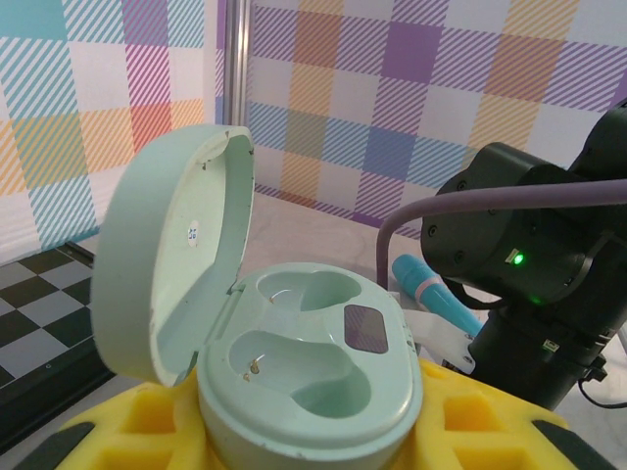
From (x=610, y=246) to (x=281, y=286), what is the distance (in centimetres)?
18.3

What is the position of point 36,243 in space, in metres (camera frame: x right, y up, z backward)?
(-0.368, -0.010, -0.517)

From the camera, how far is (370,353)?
71 mm

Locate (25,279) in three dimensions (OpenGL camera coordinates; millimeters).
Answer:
(-285, -44, -385)

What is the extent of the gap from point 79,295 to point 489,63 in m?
0.655

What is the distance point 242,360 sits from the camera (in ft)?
0.227

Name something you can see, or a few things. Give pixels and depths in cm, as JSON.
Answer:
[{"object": "mint charging case", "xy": [304, 362], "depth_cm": 7.1}]

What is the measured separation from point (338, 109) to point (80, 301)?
0.555 meters

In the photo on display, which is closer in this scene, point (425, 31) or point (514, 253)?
point (514, 253)

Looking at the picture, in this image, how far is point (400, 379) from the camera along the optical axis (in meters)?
0.066

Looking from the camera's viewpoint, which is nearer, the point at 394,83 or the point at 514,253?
the point at 514,253

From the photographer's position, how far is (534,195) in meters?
0.132

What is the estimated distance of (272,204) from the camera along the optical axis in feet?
2.437

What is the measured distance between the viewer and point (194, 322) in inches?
3.24

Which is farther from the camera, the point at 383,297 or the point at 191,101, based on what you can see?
the point at 191,101

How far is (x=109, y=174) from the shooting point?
0.595 m

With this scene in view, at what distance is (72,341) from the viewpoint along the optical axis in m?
0.322

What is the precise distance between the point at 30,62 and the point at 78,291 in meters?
0.289
